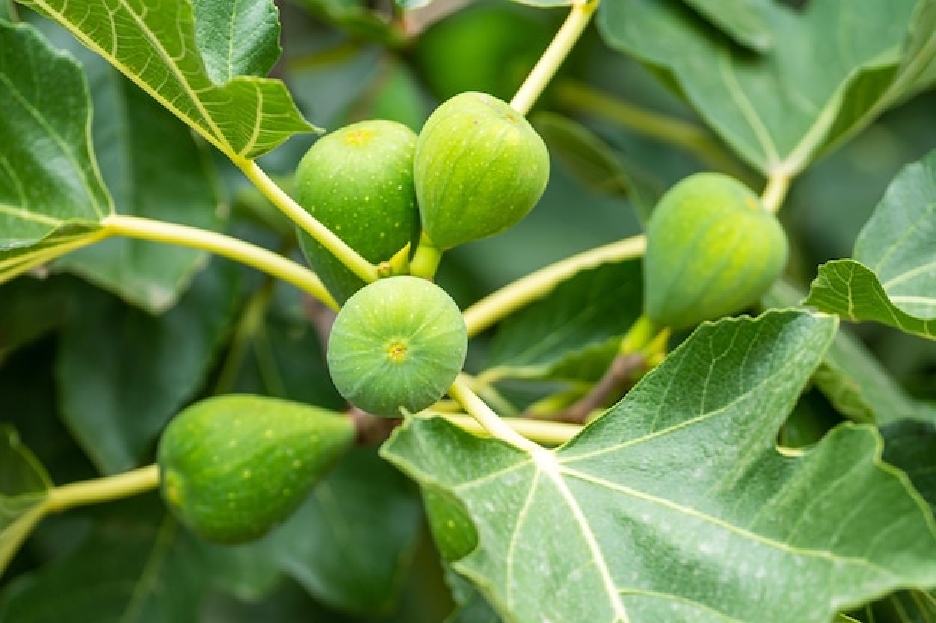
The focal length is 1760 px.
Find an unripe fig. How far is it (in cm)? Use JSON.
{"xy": [245, 462], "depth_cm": 44.2}
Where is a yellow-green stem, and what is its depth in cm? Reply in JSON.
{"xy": [222, 250], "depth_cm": 44.6}
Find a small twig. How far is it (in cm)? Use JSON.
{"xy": [606, 387], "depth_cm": 47.3}
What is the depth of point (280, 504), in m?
0.45
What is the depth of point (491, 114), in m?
0.40
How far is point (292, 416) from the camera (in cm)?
45.0
